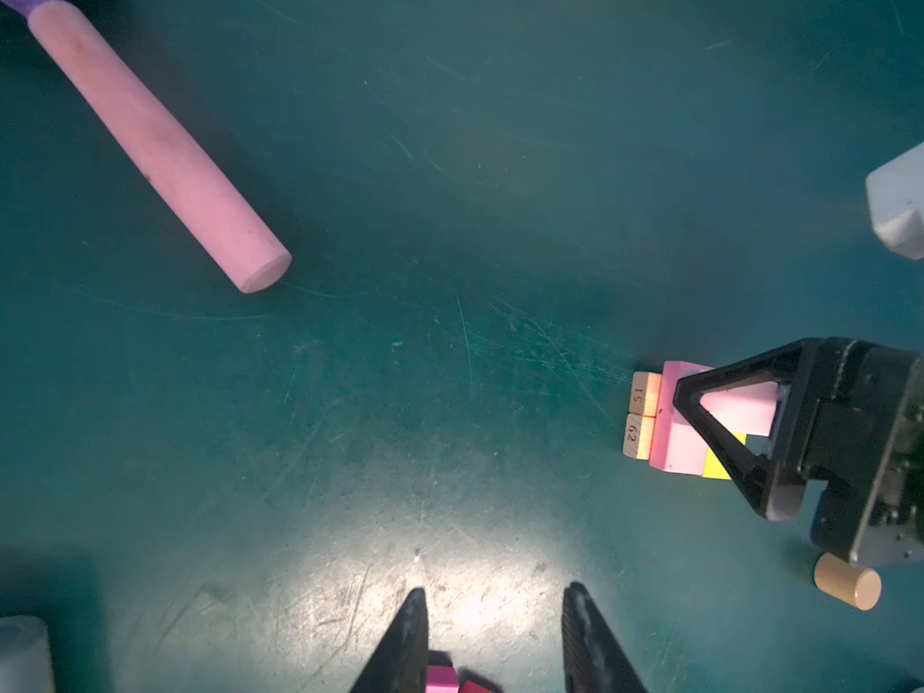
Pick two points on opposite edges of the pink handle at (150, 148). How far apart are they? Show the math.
Actual span ≈ 2.2 cm
Opposite edges: (134, 162), (180, 124)
Span in the image = √((180 − 134)² + (162 − 124)²) = 60 px
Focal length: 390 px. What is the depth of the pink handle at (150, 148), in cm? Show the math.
Depth = focal length × actual span ÷ span in the image = 390 × 2.2 ÷ 60 = 14.3 cm
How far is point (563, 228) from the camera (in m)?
0.23
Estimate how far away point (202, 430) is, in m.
0.18
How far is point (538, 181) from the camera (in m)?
0.22
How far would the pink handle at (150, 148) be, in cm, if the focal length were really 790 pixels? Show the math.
Depth = focal length × actual span ÷ span in the image = 790 × 2.2 ÷ 60 = 29.0 cm
